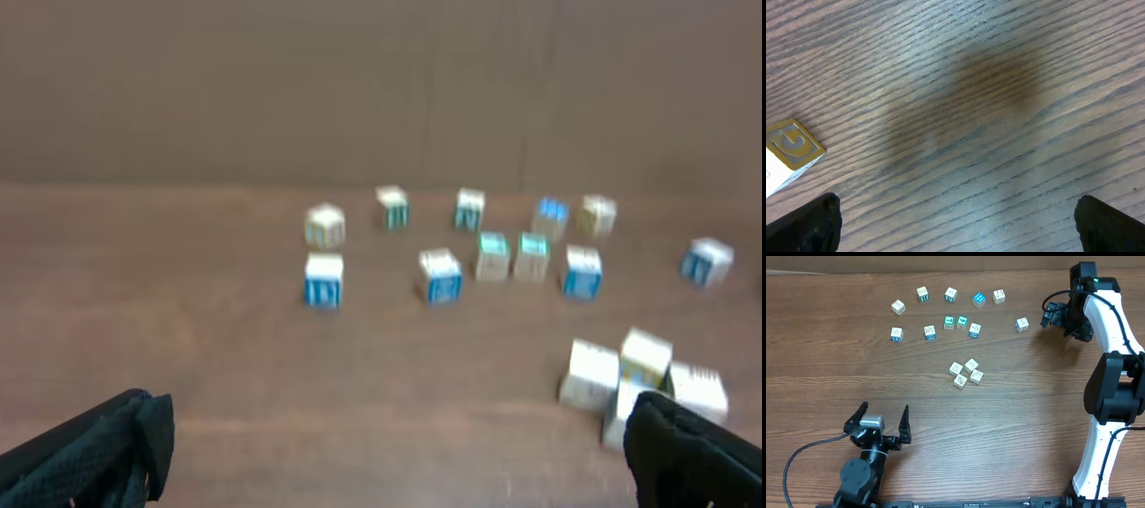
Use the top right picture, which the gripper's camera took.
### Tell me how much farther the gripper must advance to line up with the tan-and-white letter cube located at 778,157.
1.2 in

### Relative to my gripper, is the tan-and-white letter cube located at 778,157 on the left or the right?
Left

